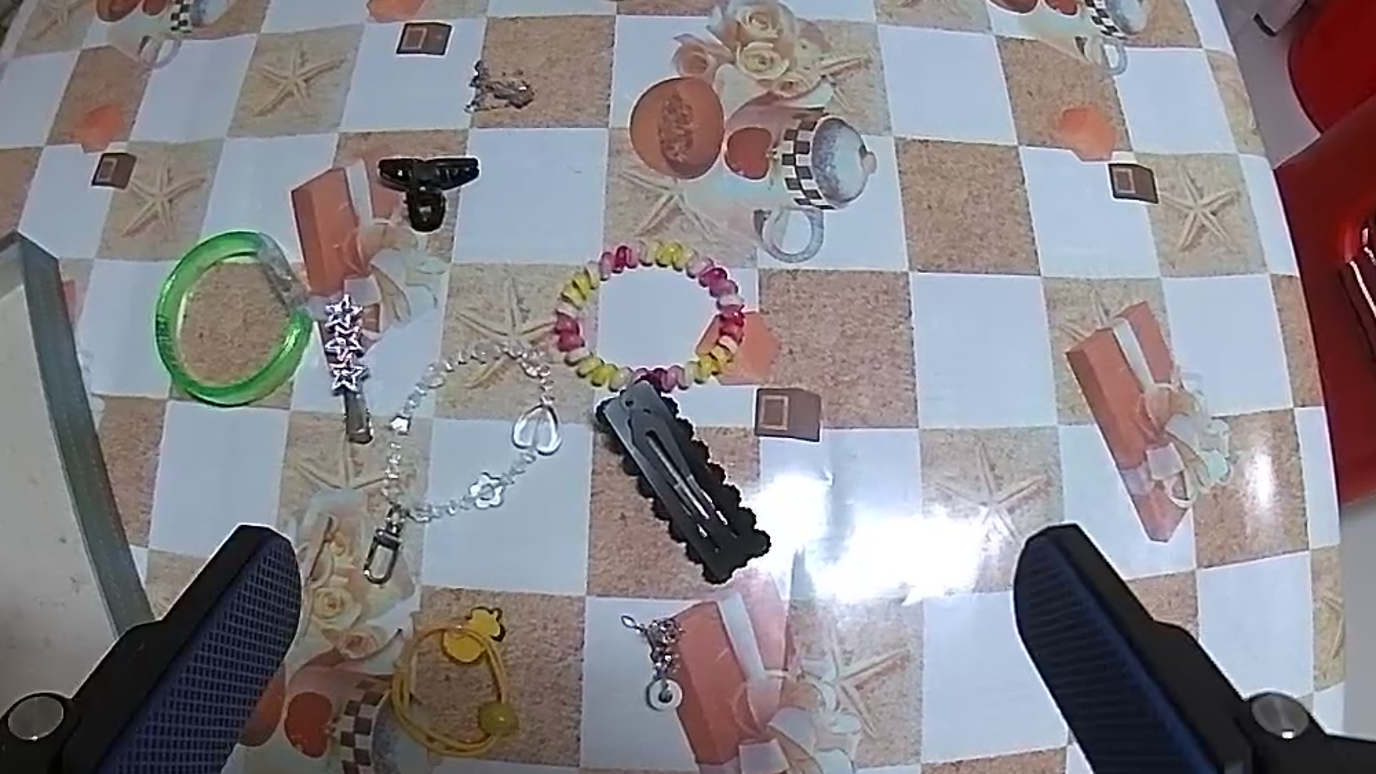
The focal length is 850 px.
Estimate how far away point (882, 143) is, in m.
0.366
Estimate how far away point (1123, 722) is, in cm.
7.5
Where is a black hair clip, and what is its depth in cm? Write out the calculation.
Pixel: (657, 445)
Opposite edges: (617, 393), (741, 565)
Size in pixels = sqrt((741 - 617)^2 + (565 - 393)^2) = 212 px
Actual size: about 7.9 cm
Distance from the camera = focal length * actual size / size in pixels = 850 * 7.9 / 212 = 31.7 cm
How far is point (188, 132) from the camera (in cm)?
37.6
